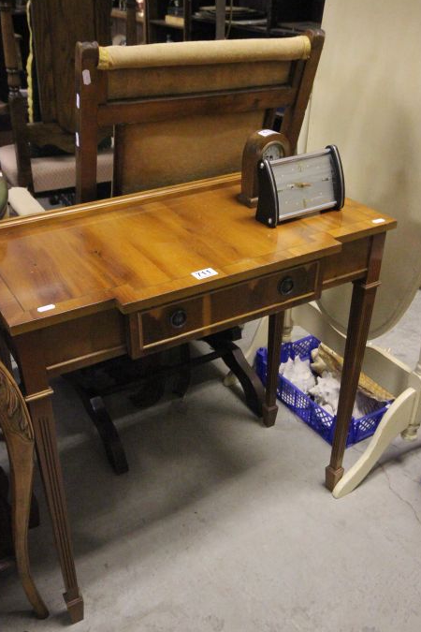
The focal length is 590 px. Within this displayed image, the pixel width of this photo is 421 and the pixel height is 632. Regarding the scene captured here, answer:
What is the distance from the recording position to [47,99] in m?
2.35

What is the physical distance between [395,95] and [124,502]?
1.35m

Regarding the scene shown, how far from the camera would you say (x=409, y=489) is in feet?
5.71

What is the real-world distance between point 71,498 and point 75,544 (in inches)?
6.3

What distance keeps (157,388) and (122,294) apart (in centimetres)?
105

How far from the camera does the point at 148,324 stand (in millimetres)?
1073

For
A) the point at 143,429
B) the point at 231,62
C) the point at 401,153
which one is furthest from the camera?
the point at 143,429

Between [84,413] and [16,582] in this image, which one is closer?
[16,582]

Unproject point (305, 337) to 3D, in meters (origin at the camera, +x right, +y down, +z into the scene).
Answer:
(0.37, 0.08, 2.27)

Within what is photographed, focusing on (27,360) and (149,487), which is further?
(149,487)

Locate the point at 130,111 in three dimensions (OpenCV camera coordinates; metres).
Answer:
(-0.18, -0.45, 1.29)

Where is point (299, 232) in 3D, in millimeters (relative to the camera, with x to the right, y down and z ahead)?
(193, -179, 1268)

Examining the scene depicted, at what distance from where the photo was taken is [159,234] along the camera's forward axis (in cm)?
125

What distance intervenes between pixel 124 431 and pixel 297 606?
2.59ft

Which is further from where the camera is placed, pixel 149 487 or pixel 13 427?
pixel 149 487

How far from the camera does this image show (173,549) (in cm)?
155

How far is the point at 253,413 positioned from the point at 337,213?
875 millimetres

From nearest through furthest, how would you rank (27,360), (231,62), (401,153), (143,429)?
(27,360) < (231,62) < (401,153) < (143,429)

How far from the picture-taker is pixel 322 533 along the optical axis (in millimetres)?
1597

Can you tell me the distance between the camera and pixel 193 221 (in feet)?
4.30

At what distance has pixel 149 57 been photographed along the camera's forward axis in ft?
4.00

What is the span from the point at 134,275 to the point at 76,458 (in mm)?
942

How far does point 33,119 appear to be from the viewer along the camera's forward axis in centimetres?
244
